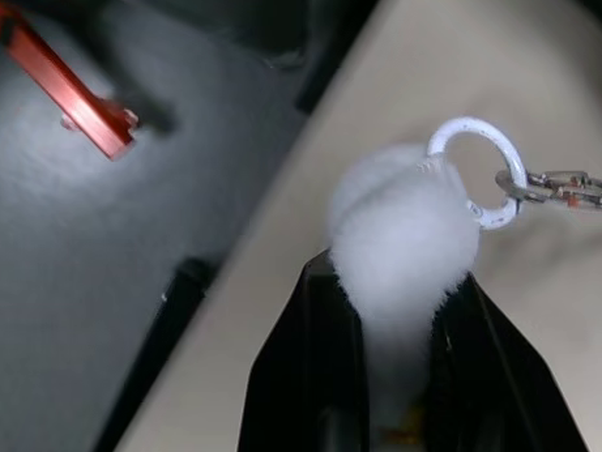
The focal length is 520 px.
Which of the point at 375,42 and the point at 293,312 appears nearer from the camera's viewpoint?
the point at 293,312

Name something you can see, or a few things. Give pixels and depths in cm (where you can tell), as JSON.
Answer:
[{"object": "short chain", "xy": [583, 191]}, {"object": "white ring", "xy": [479, 169]}, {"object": "white pompom", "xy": [401, 234], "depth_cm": 7.1}]

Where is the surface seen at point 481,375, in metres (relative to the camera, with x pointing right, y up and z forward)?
(0.022, -0.019, 0.063)

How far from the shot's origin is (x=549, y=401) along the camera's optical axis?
62 mm

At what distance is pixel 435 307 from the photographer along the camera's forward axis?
70 millimetres

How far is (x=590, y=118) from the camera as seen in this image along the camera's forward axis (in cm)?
12.1

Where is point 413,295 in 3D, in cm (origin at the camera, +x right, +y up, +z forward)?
(1.5, -0.9, 7.0)

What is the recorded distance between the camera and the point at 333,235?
7.9 cm

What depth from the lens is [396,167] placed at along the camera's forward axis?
0.262 ft

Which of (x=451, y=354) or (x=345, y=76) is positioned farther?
(x=345, y=76)

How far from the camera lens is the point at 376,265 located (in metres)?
0.070

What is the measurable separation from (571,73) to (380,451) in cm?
9.8

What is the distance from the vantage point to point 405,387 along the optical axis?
72 millimetres

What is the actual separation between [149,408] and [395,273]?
11.6 centimetres

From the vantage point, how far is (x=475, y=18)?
12.1cm

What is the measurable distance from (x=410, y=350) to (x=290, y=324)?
0.017 m
